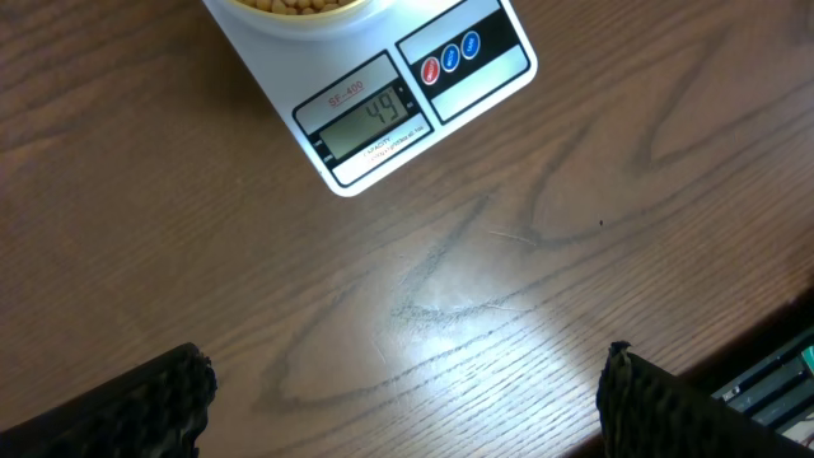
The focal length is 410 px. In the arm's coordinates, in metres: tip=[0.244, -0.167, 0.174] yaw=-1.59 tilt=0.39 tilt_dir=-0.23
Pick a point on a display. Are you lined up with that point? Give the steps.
Display: pixel (379, 113)
Where the gripper would land: (384, 260)
Error right in the image ≈ -0.004 m
Error up in the image ≈ 0.091 m
Image right, in the arm's axes = (cos(yaw), sin(yaw)) = (cos(-1.59), sin(-1.59)) = (-0.019, -1.000)
Image up, in the arm's axes = (-sin(yaw), cos(yaw)) = (1.000, -0.019)
Move = error right × image right + error up × image up = -0.004 × (-0.019, -1.000) + 0.091 × (1.000, -0.019) = (0.091, 0.002) m
New position = tip + move = (0.244, -0.167) + (0.091, 0.002) = (0.335, -0.165) m
Distance to move = √(0.091² + 0.002²) = 0.091 m
Lined up (within 0.02 m)? 0.091 ≥ 0.02, so no
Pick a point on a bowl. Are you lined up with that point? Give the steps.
Bowl: pixel (277, 23)
Where the gripper would land: (384, 260)
Error right in the image ≈ -0.054 m
Error up in the image ≈ 0.126 m
Image right, in the arm's axes = (cos(yaw), sin(yaw)) = (cos(-1.59), sin(-1.59)) = (-0.019, -1.000)
Image up, in the arm's axes = (-sin(yaw), cos(yaw)) = (1.000, -0.019)
Move = error right × image right + error up × image up = -0.054 × (-0.019, -1.000) + 0.126 × (1.000, -0.019) = (0.127, 0.052) m
New position = tip + move = (0.244, -0.167) + (0.127, 0.052) = (0.371, -0.115) m
Distance to move = √(0.127² + 0.052²) = 0.137 m
Lined up (within 0.02 m)? 0.137 ≥ 0.02, so no
